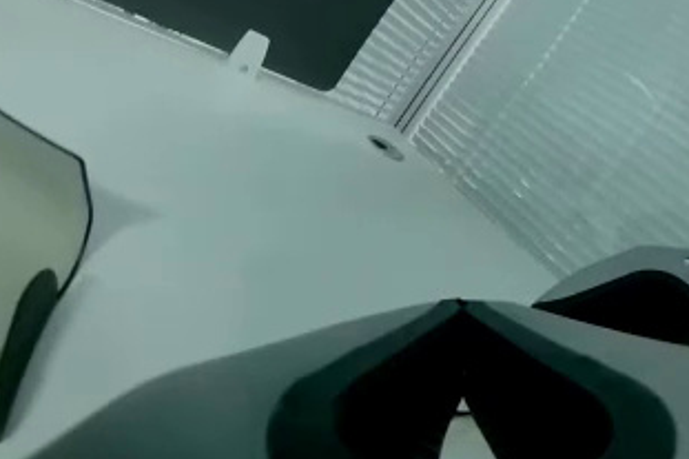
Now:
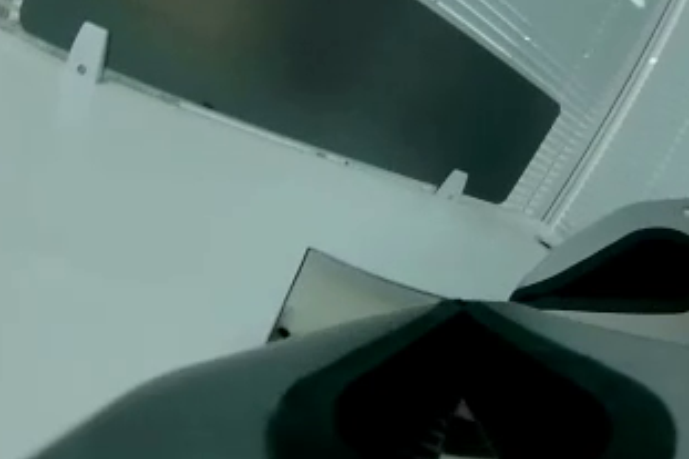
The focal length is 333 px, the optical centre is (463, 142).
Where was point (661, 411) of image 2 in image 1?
on the gripper
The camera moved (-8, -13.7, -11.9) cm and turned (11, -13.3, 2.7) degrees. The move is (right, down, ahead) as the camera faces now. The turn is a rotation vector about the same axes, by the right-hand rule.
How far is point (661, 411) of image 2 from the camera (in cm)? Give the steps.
In image 1: it moves with the camera, so can't triangulate
Estimated depth ≈ 5.3 cm
